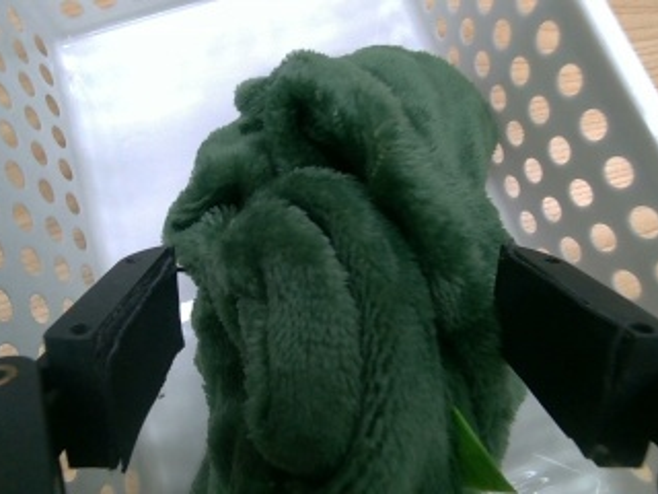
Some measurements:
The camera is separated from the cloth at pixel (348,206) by 8.9 centimetres.
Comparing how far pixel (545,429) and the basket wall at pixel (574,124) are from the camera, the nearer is the basket wall at pixel (574,124).
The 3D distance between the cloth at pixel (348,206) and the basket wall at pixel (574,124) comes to 8.0 centimetres.
